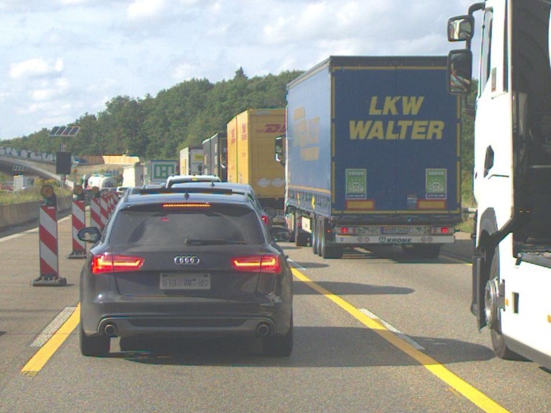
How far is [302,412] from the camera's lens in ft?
44.3

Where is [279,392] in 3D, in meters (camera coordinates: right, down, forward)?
(0.03, 1.35, 14.83)

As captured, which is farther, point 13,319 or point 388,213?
point 388,213

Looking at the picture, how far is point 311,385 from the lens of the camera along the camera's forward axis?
15.3 meters

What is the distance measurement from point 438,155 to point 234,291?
2304cm

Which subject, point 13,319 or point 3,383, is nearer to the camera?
point 3,383

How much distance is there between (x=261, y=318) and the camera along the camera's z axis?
16627mm

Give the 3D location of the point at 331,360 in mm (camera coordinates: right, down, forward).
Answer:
(477, 1310, 17381)

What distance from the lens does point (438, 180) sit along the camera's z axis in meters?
39.4

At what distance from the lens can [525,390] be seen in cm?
1517

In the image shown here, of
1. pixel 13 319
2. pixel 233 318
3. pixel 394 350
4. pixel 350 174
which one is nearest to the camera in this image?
pixel 233 318

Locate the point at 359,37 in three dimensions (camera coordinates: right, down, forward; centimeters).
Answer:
(162, -325, 3922)

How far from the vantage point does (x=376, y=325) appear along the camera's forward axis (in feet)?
71.6

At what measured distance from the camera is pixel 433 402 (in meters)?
14.3

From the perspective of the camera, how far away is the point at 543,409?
13908mm

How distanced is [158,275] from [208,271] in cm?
43

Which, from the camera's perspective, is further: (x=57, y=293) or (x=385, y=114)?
(x=385, y=114)

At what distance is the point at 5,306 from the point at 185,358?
7457 millimetres

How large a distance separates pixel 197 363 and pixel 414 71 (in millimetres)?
22722

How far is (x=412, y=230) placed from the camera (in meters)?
39.6

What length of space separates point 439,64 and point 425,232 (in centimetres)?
325

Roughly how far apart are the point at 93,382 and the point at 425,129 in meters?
24.4

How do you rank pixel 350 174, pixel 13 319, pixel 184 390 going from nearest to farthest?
1. pixel 184 390
2. pixel 13 319
3. pixel 350 174
